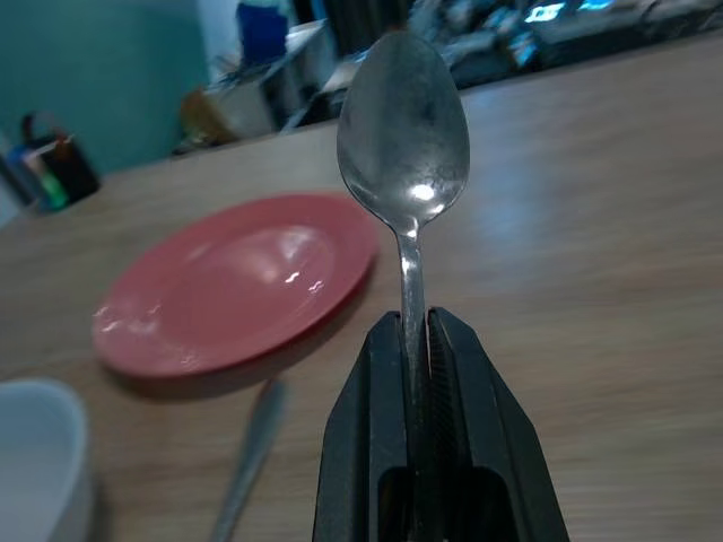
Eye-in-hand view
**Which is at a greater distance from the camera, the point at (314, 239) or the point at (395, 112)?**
The point at (314, 239).

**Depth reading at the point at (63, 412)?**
201 mm.

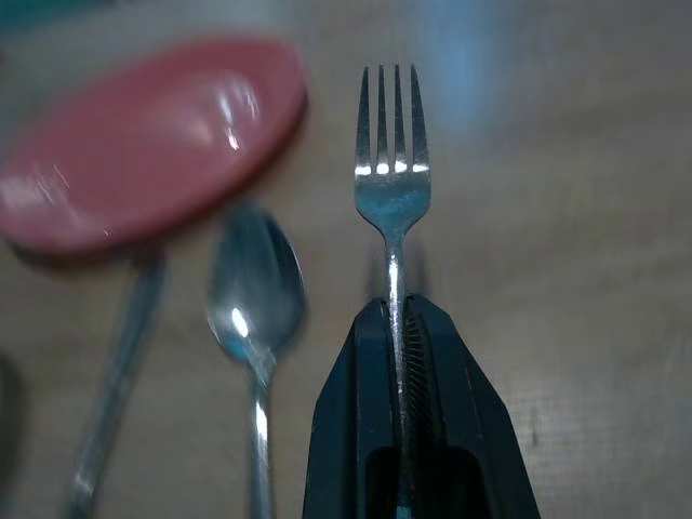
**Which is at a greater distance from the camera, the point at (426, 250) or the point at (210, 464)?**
The point at (426, 250).

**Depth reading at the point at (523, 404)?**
134 mm.

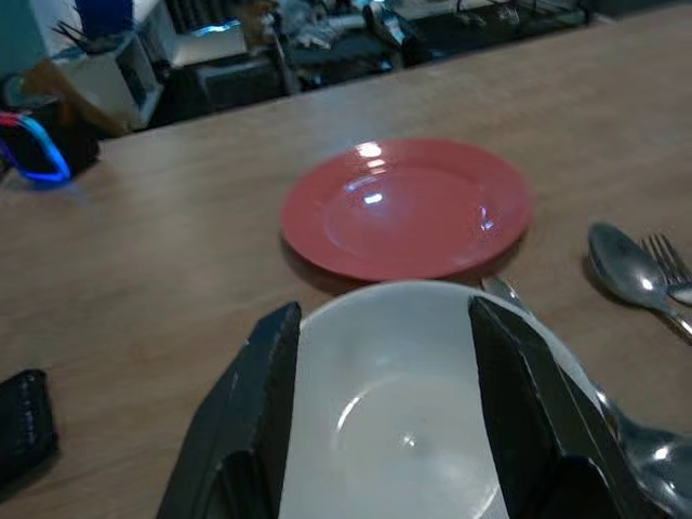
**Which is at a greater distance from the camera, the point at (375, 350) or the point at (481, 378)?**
The point at (375, 350).

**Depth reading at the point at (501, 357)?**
89 mm.

